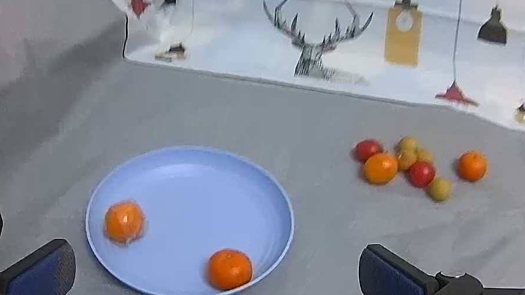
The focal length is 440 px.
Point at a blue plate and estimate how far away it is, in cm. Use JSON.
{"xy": [199, 179], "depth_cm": 45.9}
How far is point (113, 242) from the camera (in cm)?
38.9
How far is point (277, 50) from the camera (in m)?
0.717
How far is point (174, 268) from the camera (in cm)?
37.2
